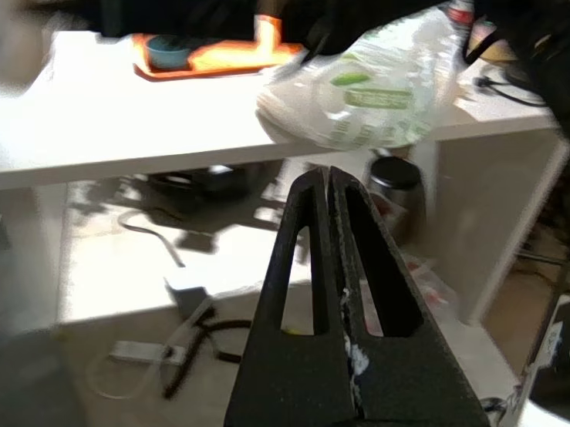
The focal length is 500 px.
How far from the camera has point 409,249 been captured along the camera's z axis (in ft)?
6.250

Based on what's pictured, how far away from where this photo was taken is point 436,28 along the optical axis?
1.058m

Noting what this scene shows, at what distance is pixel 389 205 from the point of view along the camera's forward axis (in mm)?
1712

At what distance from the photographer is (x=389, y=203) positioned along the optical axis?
173.7cm

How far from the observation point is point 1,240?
83.5 cm

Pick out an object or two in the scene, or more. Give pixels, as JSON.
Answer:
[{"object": "orange tray", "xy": [220, 55]}]
